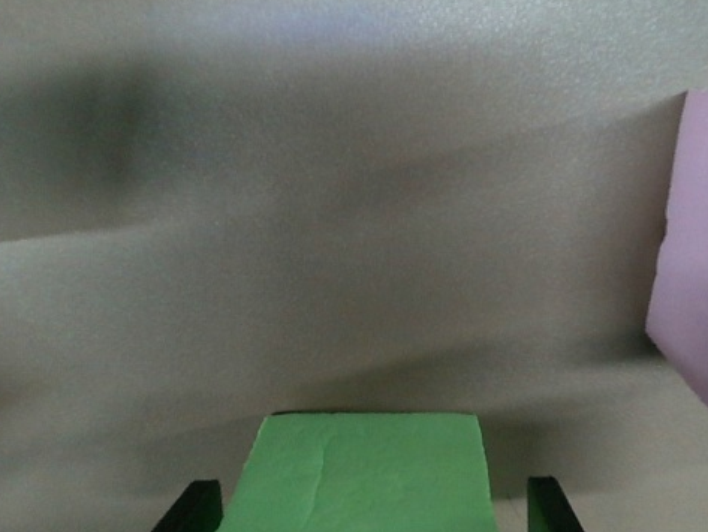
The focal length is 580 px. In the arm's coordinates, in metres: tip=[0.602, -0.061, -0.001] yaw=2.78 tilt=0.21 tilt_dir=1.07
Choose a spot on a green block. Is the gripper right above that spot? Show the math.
Green block: at (351, 502)
Going straight down, the gripper lands at: (376, 479)
Gap right in the picture ≈ -0.002 m
Gap up in the picture ≈ 0.023 m (measured in the arm's xy plane; from this camera angle, the point appears below the landing spot)
Picture right, in the arm's axes = (cos(yaw), sin(yaw)) = (cos(2.78), sin(2.78)) = (-0.935, 0.354)
Picture up, in the arm's axes = (-sin(yaw), cos(yaw)) = (-0.354, -0.935)
Move = gap right × picture right + gap up × picture up = -0.002 × (-0.935, 0.354) + 0.023 × (-0.354, -0.935) = (-0.006, -0.022) m
New position = tip + move = (0.602, -0.061) + (-0.006, -0.022) = (0.596, -0.083) m
Length of the move = √((-0.006)² + (-0.022)²) = 0.023 m
Lined up (within 0.02 m)? 0.023 ≥ 0.02, so no
